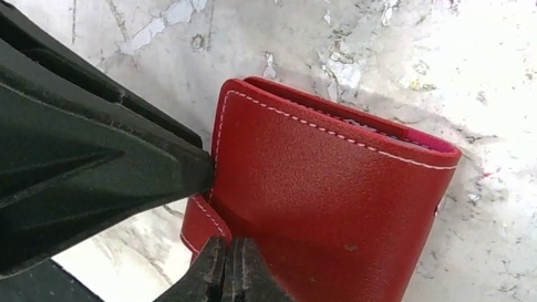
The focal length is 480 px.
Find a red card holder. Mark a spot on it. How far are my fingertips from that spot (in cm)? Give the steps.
Where the fingertips would meet: at (231, 247), depth ~ 14.9 cm
Red card holder: at (333, 178), depth ~ 13.6 cm
Forward = object depth - fingertip depth = 13.6 - 14.9 = -1.3 cm
Right of the fingertips ~ 2.9 cm
Down from the fingertips ~ -2.1 cm
Distance = sqrt(forward**2 + right**2 + down**2) = sqrt((-1.3)**2 + 2.9**2 + (-2.1)**2) = 3.8 cm
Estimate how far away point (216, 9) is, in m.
0.163
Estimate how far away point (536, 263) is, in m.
0.133
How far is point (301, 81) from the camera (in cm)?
15.4
